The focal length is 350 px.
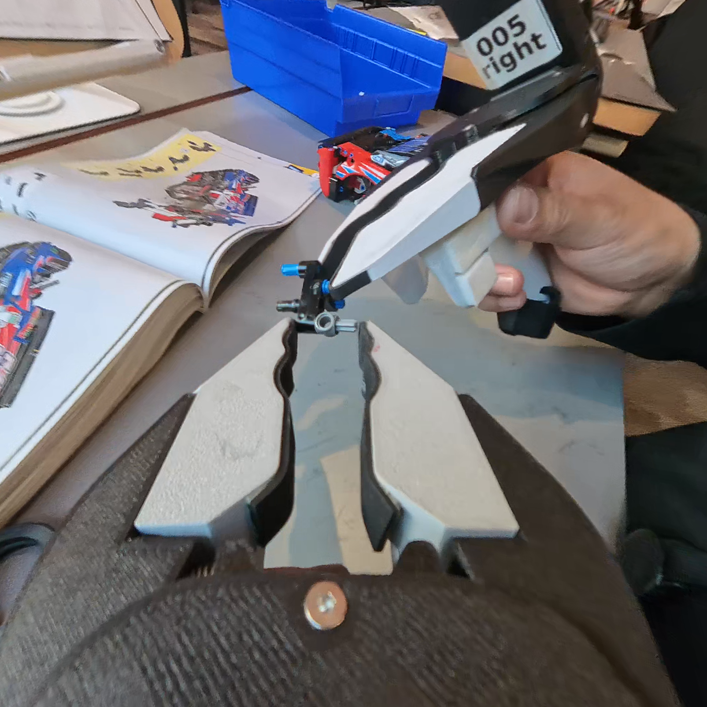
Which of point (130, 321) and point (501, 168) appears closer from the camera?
point (501, 168)

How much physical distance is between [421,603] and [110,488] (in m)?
0.06

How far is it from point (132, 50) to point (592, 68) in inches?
17.73

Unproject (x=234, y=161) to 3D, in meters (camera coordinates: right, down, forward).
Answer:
(-0.141, -0.224, 0.406)

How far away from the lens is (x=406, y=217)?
0.14 metres

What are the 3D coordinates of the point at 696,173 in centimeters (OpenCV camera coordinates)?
(89.6, -47.3, 100.9)

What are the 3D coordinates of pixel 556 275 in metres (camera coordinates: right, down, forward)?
(0.120, -0.047, 0.224)

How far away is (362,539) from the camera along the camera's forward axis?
0.18 meters

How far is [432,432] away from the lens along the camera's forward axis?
0.08 meters

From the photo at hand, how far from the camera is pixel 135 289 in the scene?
0.20m

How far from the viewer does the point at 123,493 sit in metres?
0.07

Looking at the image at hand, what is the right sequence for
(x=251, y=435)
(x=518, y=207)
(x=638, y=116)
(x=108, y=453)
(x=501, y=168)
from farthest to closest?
(x=638, y=116), (x=108, y=453), (x=518, y=207), (x=501, y=168), (x=251, y=435)

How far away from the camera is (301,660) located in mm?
44

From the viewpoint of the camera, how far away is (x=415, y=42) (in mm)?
556

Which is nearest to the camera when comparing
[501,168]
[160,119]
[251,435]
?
[251,435]

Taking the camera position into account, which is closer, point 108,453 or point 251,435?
point 251,435

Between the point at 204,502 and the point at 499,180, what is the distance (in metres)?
0.14

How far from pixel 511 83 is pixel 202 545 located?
246 mm

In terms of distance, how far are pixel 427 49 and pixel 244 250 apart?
0.50 m

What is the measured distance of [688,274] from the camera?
199 mm

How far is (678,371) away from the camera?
55.20 inches

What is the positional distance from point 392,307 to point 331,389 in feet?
0.33

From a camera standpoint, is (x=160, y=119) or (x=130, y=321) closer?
(x=130, y=321)
